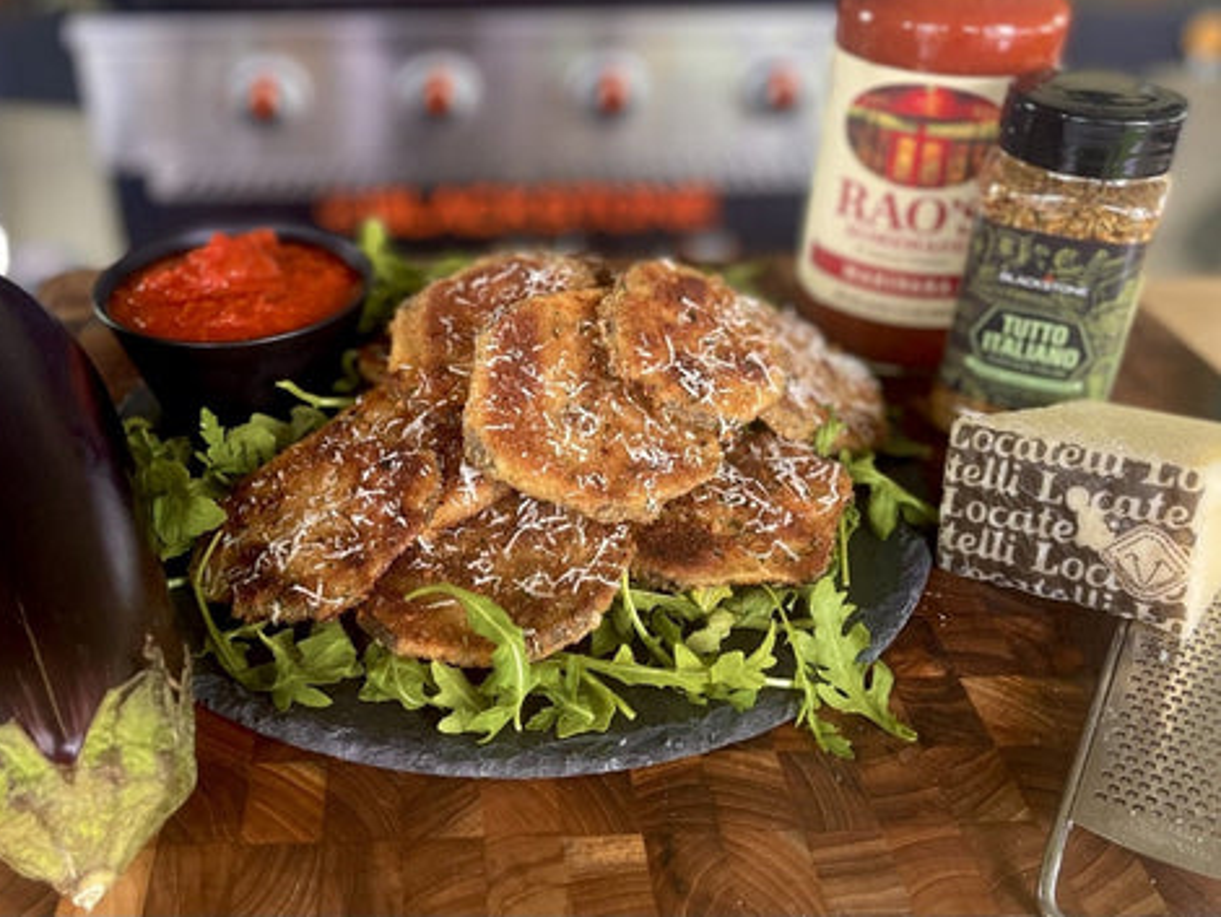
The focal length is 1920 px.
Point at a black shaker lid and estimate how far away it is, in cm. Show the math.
Pixel: (1092, 123)
Opposite edges: (1001, 118), (1180, 131)
Size in the image = sqrt((1180 - 1001)^2 + (131 - 118)^2) = 179 px
True size: about 6.2 cm
Depth = focal length * true size / size in the image = 1920 * 6.2 / 179 = 66.5 cm
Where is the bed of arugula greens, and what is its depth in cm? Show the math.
Pixel: (523, 687)
Opposite edges: (149, 523), (889, 679)
Size in the image = sqrt((889 - 149)^2 + (679 - 523)^2) = 756 px
True size: about 24.1 cm
Depth = focal length * true size / size in the image = 1920 * 24.1 / 756 = 61.2 cm
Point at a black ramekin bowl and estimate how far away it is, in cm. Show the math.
Pixel: (232, 359)
Opposite edges: (125, 351), (357, 326)
Size in the image = sqrt((357 - 125)^2 + (351 - 326)^2) = 233 px
True size: about 8.4 cm
Depth = focal length * true size / size in the image = 1920 * 8.4 / 233 = 69.2 cm
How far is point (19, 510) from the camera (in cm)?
55.5
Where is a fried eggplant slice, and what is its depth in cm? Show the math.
Pixel: (510, 575)
Opposite edges: (359, 619), (632, 549)
Size in the image = sqrt((632 - 359)^2 + (619 - 549)^2) = 282 px
True size: about 9.0 cm
Depth = focal length * true size / size in the image = 1920 * 9.0 / 282 = 61.3 cm
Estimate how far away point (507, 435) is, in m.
0.617
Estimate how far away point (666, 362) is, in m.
0.643
